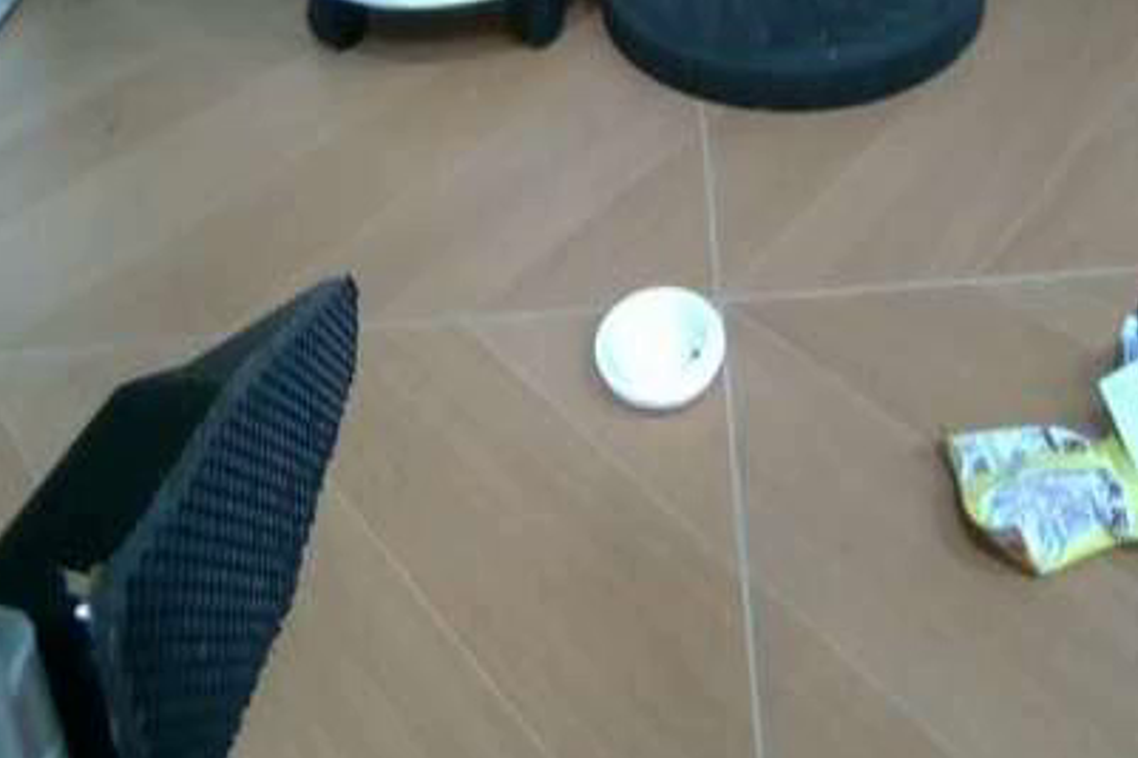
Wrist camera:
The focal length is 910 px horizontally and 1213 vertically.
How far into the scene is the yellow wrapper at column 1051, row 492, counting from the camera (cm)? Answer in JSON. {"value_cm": 55.6}
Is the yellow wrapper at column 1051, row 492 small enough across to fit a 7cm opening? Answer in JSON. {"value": false}
